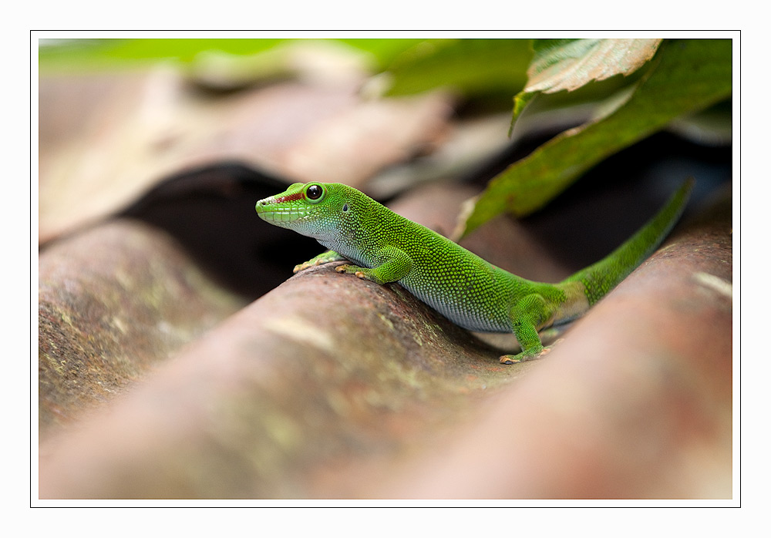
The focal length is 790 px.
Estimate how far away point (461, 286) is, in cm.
24.9
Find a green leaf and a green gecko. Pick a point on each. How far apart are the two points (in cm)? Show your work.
Green leaf: pixel (614, 132), depth ~ 24.7 cm
Green gecko: pixel (452, 263), depth ~ 25.3 cm
Gap across the image ~ 6.5 cm
Depth gap = 25.3 - 24.7 = 0.6 cm
Straight-line distance = sqrt(gap across the image**2 + depth gap**2) = sqrt(6.5**2 + 0.6**2) = 6.5 cm
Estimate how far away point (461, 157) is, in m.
0.342
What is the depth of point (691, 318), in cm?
18.7
